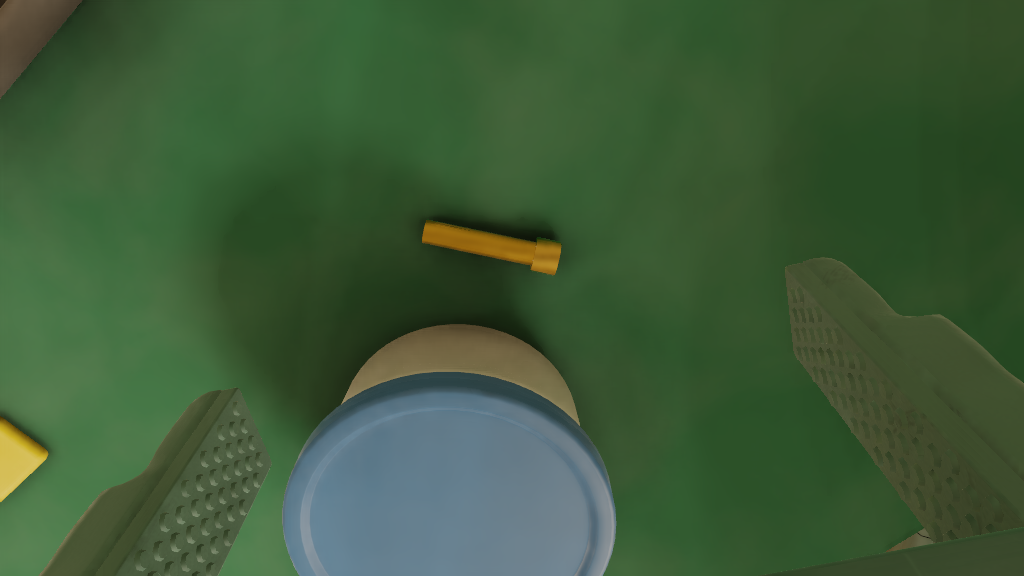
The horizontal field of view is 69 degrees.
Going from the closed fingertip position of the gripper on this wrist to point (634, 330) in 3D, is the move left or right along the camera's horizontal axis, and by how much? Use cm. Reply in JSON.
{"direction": "right", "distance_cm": 3.7}

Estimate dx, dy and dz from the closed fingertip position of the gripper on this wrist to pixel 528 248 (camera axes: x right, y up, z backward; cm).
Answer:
(0.4, 2.8, -6.0)

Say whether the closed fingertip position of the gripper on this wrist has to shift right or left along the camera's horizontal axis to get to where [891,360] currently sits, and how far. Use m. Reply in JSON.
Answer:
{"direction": "right", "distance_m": 0.054}

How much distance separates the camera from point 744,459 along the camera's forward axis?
0.25 m

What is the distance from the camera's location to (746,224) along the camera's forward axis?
217 millimetres

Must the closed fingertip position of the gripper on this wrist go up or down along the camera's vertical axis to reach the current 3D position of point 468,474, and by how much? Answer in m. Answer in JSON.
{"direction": "down", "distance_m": 0.031}

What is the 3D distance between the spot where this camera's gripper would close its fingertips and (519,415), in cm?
3.4

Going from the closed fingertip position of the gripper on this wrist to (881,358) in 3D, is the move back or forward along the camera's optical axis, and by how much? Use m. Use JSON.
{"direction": "back", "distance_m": 0.044}

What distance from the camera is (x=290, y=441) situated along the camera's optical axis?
24.5cm

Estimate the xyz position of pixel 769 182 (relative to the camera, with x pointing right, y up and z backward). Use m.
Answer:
(0.073, 0.030, -0.212)

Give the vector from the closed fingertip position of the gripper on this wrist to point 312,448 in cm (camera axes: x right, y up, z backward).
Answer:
(-5.0, -2.3, -3.4)

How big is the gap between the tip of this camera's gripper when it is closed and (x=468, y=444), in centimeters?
4.4

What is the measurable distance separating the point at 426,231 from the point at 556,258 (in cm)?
3.7

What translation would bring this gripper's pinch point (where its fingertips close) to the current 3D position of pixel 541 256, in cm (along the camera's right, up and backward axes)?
(0.8, 2.6, -5.8)

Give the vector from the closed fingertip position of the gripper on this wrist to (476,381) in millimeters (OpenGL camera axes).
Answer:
(-9, -7, -32)

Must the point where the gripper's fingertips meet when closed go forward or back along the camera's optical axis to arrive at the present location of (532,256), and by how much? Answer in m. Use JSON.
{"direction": "forward", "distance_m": 0.060}

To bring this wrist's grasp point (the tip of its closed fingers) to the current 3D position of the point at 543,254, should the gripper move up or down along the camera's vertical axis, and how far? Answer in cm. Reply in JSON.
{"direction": "up", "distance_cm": 2.6}

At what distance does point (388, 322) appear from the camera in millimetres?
228
